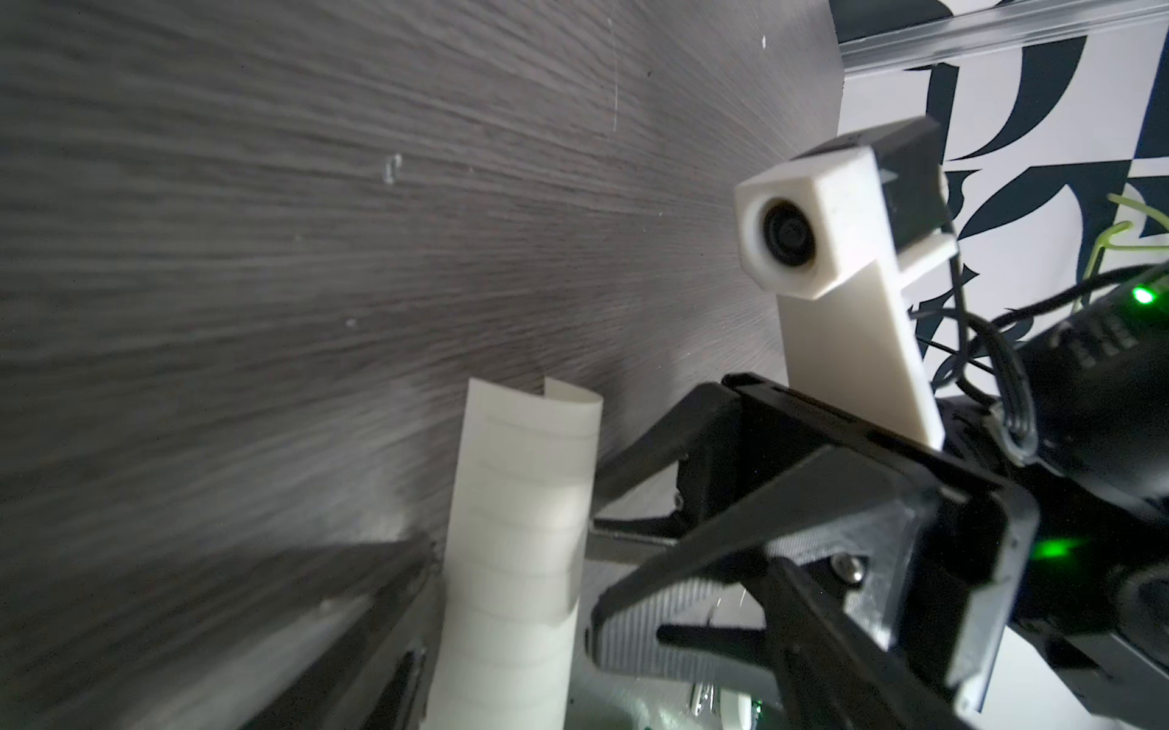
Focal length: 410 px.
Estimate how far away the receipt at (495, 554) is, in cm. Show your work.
Real span ~ 3.4 cm
Edge pixels: (445, 548), (582, 566)
Span in pixels = sqrt((582 - 445)**2 + (566 - 548)**2) = 138 px
Distance = focal length * real span / span in pixels = 410 * 3.4 / 138 = 10.1 cm
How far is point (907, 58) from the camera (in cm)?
53.9
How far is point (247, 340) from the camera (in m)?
0.063
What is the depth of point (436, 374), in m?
0.091
